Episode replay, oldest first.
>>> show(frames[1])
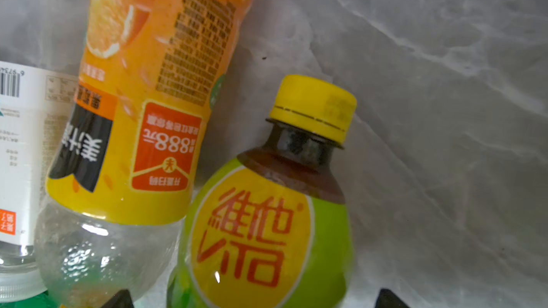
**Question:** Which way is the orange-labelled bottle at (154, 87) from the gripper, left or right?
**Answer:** left

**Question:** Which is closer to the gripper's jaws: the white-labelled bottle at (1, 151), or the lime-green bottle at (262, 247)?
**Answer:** the lime-green bottle

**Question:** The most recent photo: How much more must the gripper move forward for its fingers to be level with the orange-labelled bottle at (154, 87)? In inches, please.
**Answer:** 1.4 inches

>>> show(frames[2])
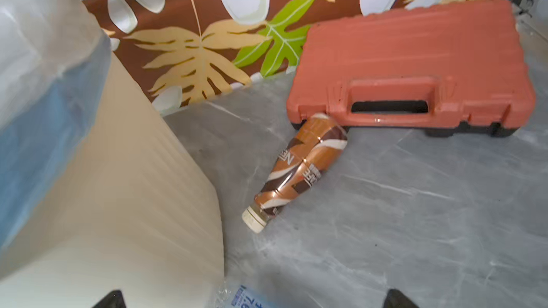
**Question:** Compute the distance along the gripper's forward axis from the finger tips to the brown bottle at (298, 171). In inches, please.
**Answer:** 8.3 inches

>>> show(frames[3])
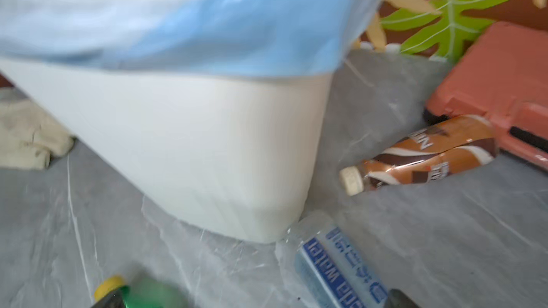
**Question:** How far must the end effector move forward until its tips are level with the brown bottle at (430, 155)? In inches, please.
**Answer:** 7.5 inches

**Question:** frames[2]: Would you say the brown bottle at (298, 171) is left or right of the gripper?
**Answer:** right

